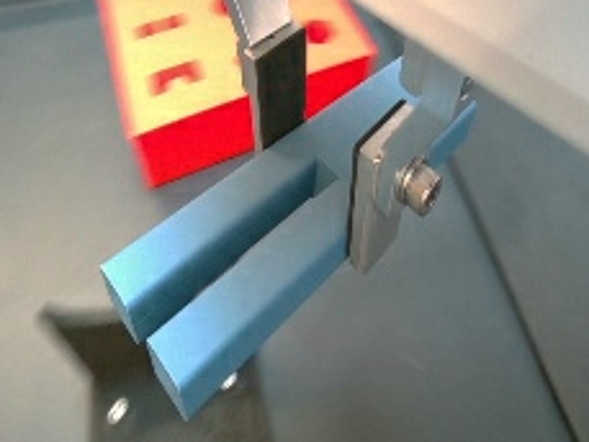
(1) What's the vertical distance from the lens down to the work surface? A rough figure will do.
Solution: 277 millimetres
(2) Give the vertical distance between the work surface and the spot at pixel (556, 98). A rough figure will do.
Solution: 237 millimetres
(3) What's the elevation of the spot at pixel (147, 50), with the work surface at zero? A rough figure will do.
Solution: 50 millimetres
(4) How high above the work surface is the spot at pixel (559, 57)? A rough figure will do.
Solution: 241 millimetres
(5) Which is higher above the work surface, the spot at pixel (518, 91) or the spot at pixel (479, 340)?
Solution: the spot at pixel (518, 91)
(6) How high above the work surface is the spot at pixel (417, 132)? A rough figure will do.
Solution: 200 millimetres
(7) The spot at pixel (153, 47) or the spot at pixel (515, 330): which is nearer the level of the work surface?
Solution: the spot at pixel (515, 330)
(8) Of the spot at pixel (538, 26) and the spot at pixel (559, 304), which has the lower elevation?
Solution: the spot at pixel (559, 304)
